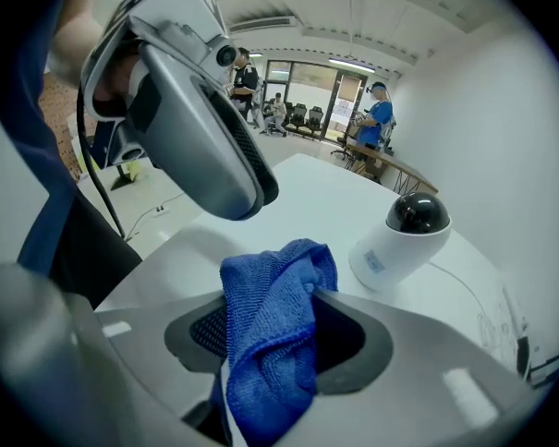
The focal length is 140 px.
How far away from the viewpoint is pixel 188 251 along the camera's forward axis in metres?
0.14

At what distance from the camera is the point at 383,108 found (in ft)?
3.54

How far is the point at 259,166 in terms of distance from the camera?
0.10m

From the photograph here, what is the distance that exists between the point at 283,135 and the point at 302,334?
14.485 feet

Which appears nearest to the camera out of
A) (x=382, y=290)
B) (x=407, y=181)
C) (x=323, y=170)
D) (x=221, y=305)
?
(x=221, y=305)

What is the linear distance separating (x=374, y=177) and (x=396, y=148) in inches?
28.02

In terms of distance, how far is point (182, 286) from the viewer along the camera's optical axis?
109 mm

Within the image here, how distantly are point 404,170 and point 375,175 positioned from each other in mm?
1697

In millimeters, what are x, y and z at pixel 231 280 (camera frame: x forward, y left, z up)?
(85, 31, -37)

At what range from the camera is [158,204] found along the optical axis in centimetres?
127.7

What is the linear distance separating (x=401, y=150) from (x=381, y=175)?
0.69 metres

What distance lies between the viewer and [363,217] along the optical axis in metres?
0.24

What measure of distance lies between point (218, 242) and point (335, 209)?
0.20m

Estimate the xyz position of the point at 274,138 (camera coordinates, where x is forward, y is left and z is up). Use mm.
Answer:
(3372, 124, 2248)

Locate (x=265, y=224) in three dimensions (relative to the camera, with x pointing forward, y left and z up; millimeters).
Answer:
(184, 18, -2)

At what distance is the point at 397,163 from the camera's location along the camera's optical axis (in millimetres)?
1062

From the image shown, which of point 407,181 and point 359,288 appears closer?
point 359,288

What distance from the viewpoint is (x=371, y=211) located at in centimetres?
25.7

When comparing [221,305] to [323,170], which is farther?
[323,170]

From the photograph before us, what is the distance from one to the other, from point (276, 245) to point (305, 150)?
11.157 feet

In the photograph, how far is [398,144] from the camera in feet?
5.70

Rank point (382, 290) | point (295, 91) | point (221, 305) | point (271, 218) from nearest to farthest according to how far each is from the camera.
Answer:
point (221, 305) → point (382, 290) → point (271, 218) → point (295, 91)

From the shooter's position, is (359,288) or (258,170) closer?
(258,170)
